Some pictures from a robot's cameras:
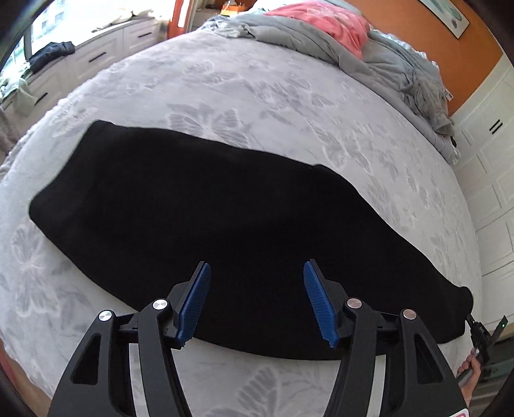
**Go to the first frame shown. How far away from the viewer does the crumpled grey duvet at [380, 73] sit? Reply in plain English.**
Close to 77.9 cm.

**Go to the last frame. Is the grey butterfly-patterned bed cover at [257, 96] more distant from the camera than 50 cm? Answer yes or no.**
No.

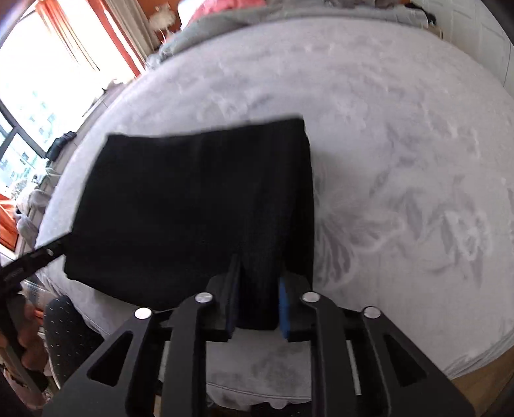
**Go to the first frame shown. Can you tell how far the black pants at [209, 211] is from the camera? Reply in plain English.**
Roughly 18.0 cm from the viewpoint.

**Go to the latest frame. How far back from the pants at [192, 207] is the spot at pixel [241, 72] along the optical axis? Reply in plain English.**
by 19.5 cm

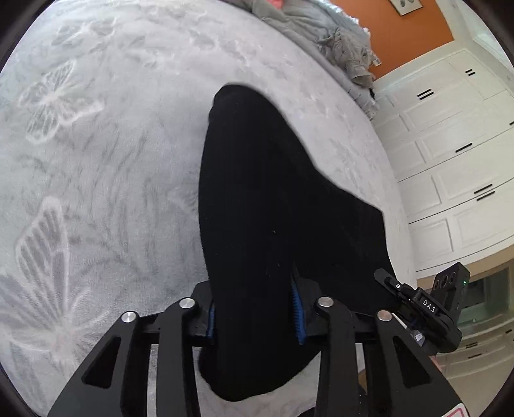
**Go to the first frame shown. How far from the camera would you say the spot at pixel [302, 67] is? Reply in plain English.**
I'd say 50.7 cm.

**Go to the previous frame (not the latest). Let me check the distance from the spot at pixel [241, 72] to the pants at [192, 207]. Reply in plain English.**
Estimated: 36.1 cm.

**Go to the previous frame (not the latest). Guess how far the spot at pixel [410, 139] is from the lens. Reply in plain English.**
Approximately 18.4 cm.

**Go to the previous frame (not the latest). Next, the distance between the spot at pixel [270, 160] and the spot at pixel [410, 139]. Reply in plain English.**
Around 18.2 cm.

